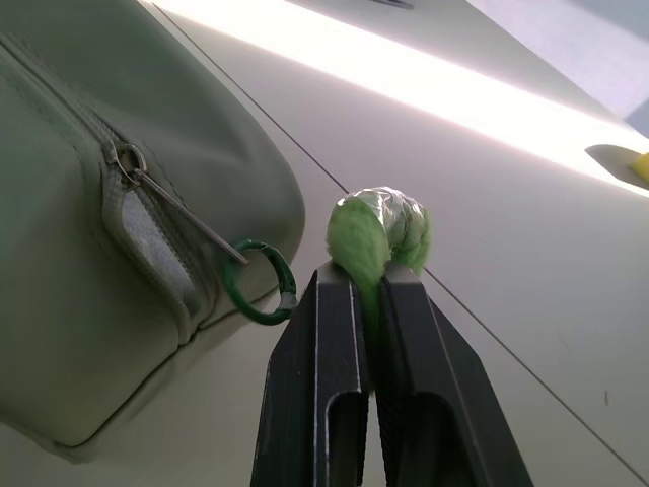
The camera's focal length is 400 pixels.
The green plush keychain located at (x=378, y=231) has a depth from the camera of 8.6 cm.
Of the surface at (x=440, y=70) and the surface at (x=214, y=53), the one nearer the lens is the surface at (x=214, y=53).
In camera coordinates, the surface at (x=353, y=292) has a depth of 7.5 cm.
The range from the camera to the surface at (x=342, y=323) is 6.7 cm.
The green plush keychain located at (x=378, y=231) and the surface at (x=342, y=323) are 2.6 cm apart.
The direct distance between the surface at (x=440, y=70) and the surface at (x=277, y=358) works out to 43.3 cm.
